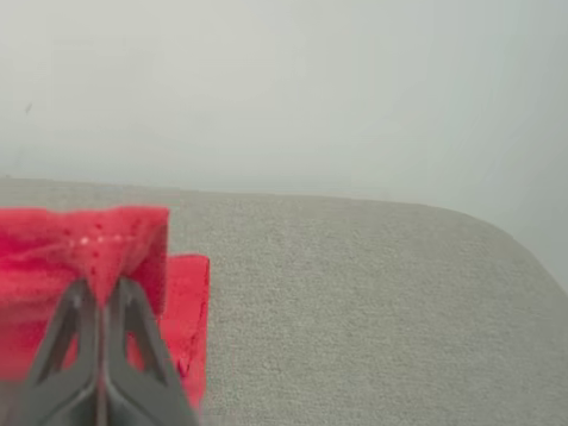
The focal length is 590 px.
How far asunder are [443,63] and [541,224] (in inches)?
9.59

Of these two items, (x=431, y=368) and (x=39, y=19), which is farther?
(x=39, y=19)

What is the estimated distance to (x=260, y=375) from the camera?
1.053ft

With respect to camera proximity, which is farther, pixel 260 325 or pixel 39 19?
pixel 39 19

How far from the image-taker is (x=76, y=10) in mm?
497

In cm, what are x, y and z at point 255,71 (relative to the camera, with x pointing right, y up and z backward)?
(-2.8, 13.3, -56.6)

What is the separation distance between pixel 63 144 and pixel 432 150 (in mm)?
375

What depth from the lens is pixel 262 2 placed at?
0.531m

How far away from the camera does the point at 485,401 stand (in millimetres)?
358

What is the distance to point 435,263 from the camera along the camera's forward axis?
46.2 centimetres

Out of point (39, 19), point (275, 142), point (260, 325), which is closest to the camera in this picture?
point (260, 325)

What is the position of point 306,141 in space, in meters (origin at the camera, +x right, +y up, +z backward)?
(0.020, 0.073, -0.621)

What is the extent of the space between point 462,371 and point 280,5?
1.102 ft

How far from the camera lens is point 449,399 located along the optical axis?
0.351 meters

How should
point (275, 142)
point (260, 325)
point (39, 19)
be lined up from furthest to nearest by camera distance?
point (275, 142) > point (39, 19) > point (260, 325)

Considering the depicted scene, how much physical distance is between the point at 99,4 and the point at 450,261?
0.355 meters

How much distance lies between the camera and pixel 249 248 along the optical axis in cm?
41.5

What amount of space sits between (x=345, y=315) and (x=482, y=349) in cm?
8.4

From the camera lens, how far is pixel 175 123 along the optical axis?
57.9 centimetres

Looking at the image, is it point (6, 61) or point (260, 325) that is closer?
point (260, 325)

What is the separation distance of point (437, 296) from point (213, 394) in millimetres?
186

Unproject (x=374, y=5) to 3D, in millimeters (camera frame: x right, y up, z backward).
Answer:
(75, 181, -552)

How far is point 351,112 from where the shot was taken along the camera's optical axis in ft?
2.004
